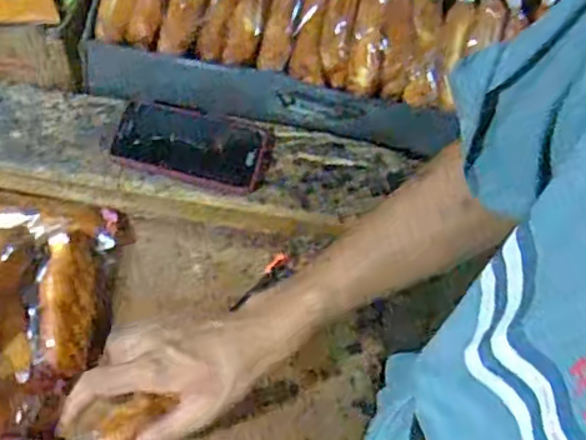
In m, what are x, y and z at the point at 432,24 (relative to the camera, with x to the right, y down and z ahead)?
(0.134, -0.192, 0.721)

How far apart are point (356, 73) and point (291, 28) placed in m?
0.078

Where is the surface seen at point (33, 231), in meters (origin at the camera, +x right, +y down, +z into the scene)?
(-0.248, 0.012, 0.651)

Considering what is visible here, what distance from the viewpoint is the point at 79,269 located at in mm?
651

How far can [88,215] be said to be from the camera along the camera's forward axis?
0.684 meters

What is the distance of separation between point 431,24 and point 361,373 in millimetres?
344

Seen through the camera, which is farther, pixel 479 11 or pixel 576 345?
pixel 479 11

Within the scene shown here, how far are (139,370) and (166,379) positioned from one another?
0.022 m

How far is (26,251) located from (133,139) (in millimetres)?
153

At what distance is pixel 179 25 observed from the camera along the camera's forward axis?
66.5cm

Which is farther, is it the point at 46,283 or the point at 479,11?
the point at 479,11

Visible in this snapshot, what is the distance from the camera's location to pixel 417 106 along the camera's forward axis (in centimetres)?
69.5

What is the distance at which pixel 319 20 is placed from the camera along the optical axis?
27.77 inches

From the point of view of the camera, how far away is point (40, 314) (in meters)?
0.607

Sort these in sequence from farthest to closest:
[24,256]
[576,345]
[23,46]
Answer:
[23,46] > [24,256] > [576,345]

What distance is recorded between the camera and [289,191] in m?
0.699

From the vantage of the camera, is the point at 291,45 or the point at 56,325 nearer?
the point at 56,325

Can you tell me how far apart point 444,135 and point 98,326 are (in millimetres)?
378

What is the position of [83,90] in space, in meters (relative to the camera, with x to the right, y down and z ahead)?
(-0.214, -0.132, 0.701)

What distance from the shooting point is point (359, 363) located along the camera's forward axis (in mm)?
671

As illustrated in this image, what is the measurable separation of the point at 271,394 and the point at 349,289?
167mm

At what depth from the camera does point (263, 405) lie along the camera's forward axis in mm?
647

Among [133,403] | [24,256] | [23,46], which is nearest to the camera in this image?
[133,403]
